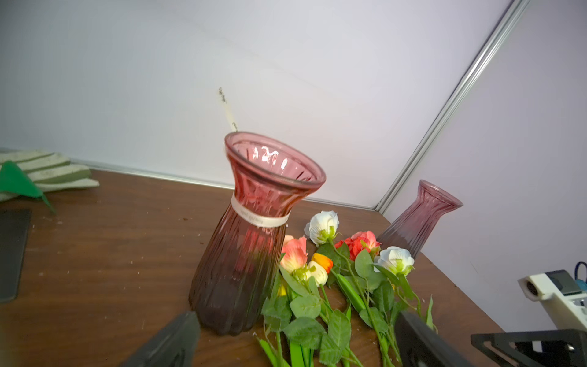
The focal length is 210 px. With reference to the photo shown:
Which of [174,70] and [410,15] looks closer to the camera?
[174,70]

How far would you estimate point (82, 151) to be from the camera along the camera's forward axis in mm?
414

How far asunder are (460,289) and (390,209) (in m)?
0.334

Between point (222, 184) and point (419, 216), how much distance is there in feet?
1.584

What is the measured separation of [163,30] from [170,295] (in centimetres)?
40.9

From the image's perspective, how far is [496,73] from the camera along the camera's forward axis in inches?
25.23

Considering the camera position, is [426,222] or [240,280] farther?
[426,222]

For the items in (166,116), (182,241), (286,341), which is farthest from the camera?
(166,116)

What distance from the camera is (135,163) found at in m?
0.459

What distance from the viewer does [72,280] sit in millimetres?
234

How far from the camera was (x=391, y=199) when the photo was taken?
853mm

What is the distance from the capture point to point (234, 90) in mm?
452

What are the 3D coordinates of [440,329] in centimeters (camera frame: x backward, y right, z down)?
(-6.7, 4.8, 4.0)

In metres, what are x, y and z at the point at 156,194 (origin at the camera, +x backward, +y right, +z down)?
(-0.400, -0.268, -0.008)

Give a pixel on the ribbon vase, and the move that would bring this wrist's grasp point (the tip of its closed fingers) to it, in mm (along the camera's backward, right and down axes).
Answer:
(250, 242), offset (-108, -42, -10)

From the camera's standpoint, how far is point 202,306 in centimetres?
22.9

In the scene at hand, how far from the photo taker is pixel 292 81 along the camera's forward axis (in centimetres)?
48.5

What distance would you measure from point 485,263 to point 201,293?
765 millimetres
